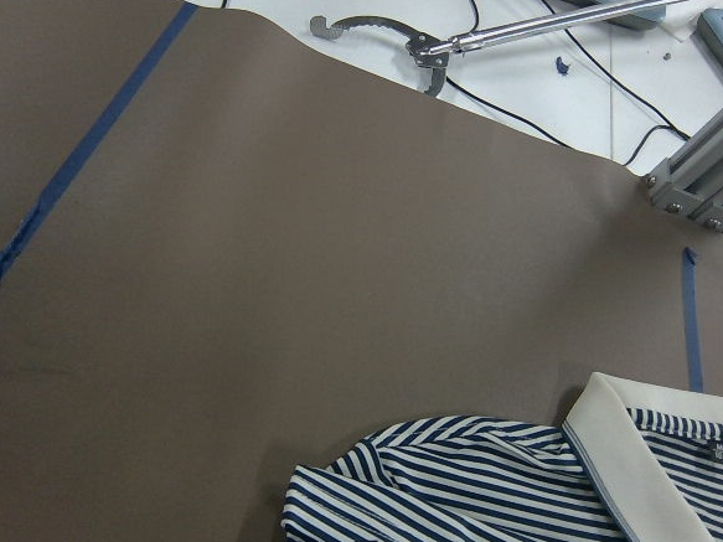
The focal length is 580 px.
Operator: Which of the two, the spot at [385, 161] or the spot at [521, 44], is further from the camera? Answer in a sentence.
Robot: Between the spot at [521, 44] and the spot at [385, 161], the one that lies farther from the camera is the spot at [521, 44].
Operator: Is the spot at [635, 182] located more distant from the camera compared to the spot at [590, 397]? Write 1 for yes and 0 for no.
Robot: 1
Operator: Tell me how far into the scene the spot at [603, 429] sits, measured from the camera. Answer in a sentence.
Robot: Relative to the camera, the spot at [603, 429] sits at a depth of 32.2 cm.
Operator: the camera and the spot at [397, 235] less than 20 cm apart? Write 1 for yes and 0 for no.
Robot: 0
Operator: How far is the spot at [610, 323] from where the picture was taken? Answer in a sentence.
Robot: Measured from the camera, the spot at [610, 323] is 37.2 cm away.
